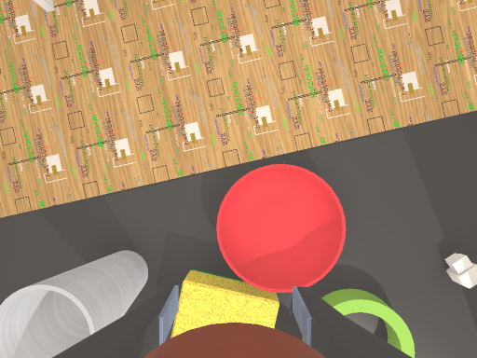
Before approaching the roll of tape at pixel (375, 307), the arm must first move 5.2 in to the right and 2.5 in down.
Along the tool axis, the plug sits beyond the tool tip by 4.4 in.
Moving straight along its axis, the tool tip reaches the level of the cup after 2.8 in.
The side offset from the fingertips to the bowl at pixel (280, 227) works out to 1.8 in to the right.
For a straight-on approach to the cup, shift the end effector 5.6 in to the left and 2.1 in down.
Measured along the approach axis, the fingertips are short of the bowl by 5.2 in.
To line the gripper up with the sponge, it should move 0.5 in to the left and 2.2 in down.
The end effector points straight at the spot at pixel (29, 339) after shifting 5.8 in to the left and 2.1 in down.
